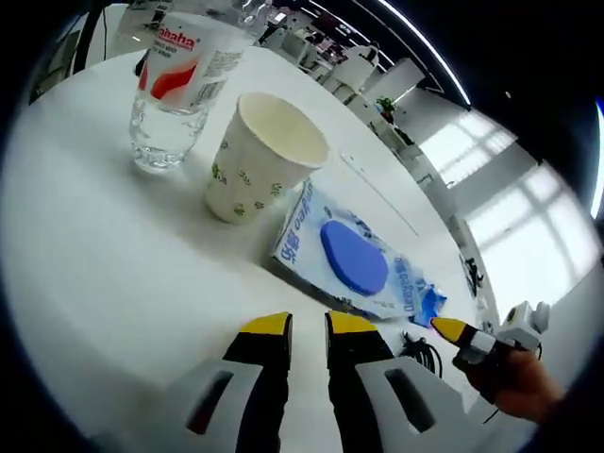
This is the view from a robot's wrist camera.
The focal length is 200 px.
Question: Given 3m, is point (451, 225) nearer the camera than that? Return a boolean.
Answer: true

Question: Estimate the camera's range to point (209, 120). Give it in m. Leave out the unit.
Answer: 0.182

Question: In the actual world, point (327, 119) is how far from point (228, 148) in m? Leave out the unit.
Answer: 0.436

Question: Can you measure point (325, 224) to point (446, 198) in m? Leave out the unit.
Answer: 1.882

Question: Is it the case that point (197, 129) lies farther from the camera than point (325, 224)? Return a boolean.
Answer: false

